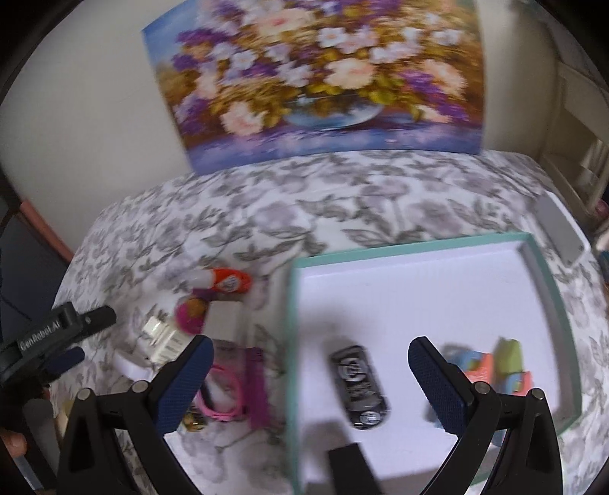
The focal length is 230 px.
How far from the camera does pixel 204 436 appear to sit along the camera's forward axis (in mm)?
175

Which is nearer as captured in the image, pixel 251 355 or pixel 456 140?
pixel 251 355

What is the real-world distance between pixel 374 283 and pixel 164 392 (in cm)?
20.7

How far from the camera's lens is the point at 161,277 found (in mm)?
296

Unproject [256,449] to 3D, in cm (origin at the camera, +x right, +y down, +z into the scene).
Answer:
(-4.8, 16.6, 16.5)

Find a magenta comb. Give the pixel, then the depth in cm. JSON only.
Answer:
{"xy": [255, 385], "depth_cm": 19.3}

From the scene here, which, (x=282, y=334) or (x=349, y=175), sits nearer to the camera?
(x=282, y=334)

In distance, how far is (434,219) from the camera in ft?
0.857

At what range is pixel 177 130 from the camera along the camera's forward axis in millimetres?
366

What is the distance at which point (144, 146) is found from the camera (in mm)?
426

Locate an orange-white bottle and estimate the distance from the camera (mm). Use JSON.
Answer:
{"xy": [225, 281], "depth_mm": 228}

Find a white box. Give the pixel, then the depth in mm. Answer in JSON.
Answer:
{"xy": [225, 322], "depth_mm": 215}

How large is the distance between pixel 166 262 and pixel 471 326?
410 millimetres

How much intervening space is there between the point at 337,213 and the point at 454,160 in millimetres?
249

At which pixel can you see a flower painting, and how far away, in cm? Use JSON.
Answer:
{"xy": [312, 76], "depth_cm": 28.2}

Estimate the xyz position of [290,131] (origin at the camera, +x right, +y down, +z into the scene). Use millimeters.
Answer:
(-32, -241, 363)

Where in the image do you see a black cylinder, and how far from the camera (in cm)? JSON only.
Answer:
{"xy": [360, 385], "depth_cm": 15.6}

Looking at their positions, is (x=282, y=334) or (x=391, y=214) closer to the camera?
(x=282, y=334)

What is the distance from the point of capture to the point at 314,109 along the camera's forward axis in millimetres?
327

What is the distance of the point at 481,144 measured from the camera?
0.301 metres

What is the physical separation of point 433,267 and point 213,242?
0.929 ft

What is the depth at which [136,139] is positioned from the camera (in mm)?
408

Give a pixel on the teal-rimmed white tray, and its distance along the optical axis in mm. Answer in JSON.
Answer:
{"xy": [418, 248], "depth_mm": 216}
